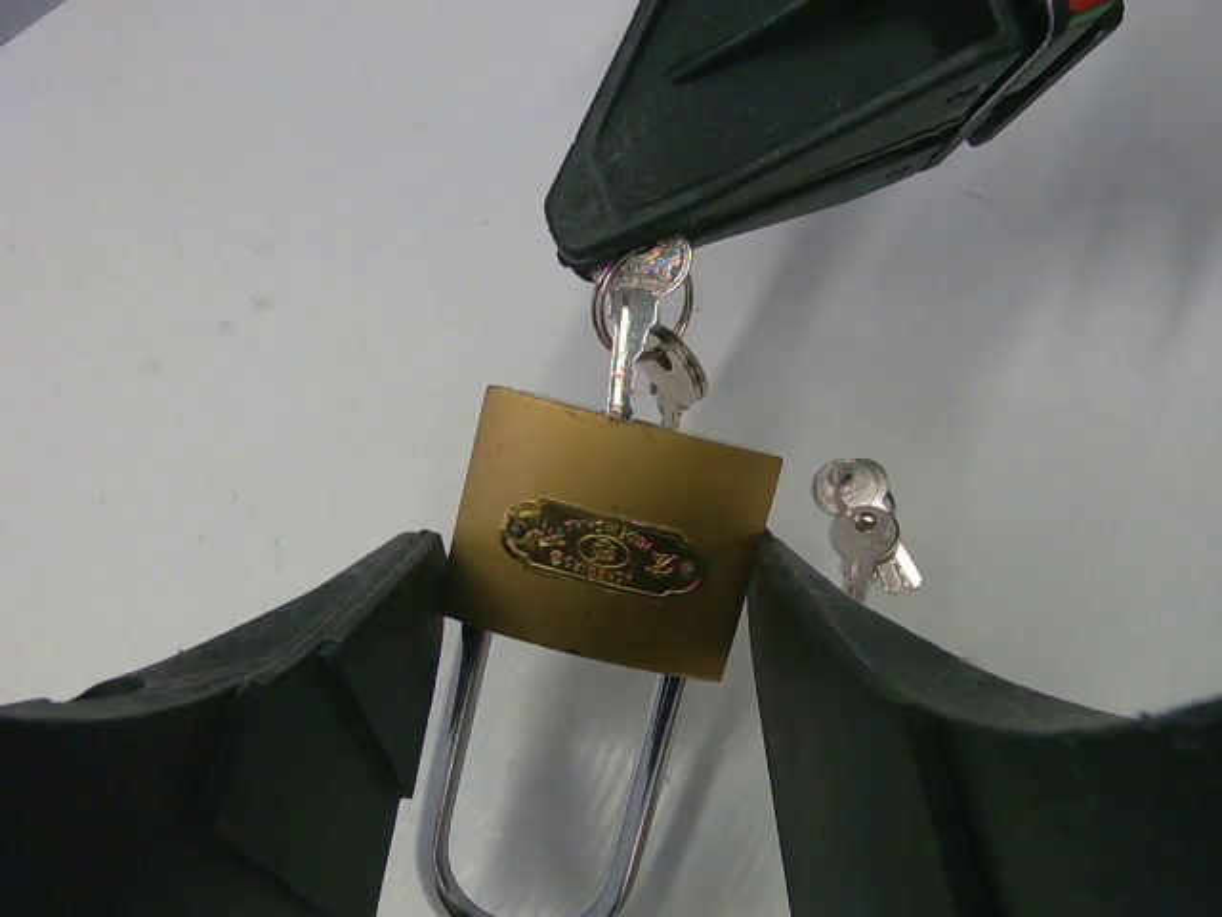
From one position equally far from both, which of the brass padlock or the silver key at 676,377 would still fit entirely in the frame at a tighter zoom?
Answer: the silver key
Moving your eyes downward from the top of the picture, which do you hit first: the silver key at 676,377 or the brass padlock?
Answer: the silver key
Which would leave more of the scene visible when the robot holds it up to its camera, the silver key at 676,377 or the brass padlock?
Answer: the silver key
